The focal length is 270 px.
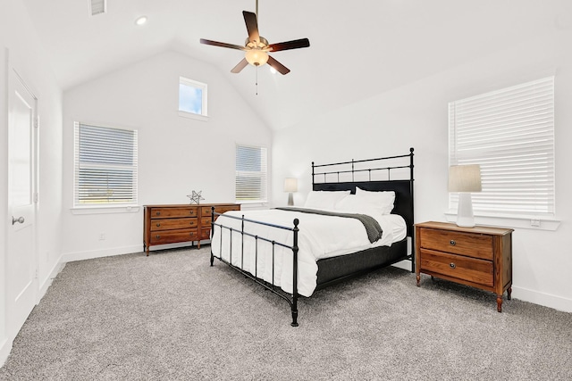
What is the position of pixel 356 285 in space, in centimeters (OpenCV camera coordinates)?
(81, 110, 316)

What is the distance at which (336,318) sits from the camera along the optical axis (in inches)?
91.2

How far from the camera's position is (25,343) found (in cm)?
191

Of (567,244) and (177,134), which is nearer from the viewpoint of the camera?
(567,244)

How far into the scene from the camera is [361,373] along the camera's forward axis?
5.35 ft

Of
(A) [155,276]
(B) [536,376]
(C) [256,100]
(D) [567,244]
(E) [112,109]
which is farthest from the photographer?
(C) [256,100]

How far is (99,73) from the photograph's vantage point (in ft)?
14.1

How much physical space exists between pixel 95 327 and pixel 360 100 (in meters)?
4.39

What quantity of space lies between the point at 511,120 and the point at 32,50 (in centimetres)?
480

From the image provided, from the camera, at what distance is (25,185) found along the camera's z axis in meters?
2.36

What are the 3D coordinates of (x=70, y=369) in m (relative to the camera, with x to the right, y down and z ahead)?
(-1.30, 1.08, 1.64)

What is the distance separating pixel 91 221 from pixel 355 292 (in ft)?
13.7

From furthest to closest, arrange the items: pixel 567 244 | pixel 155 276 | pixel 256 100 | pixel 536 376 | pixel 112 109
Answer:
1. pixel 256 100
2. pixel 112 109
3. pixel 155 276
4. pixel 567 244
5. pixel 536 376

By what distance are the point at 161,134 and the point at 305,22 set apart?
314 cm

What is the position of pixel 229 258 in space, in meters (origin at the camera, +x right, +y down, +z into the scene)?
(-0.72, 0.86, 3.46)

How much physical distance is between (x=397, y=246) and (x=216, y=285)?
2.30m

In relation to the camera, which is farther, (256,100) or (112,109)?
(256,100)

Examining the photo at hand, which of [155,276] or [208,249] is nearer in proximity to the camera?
[155,276]

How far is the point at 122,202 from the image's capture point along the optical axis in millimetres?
4691

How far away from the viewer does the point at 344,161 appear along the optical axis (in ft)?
15.6

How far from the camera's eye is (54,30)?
9.00 feet

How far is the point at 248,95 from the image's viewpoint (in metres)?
5.95

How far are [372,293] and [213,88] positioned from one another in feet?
16.0
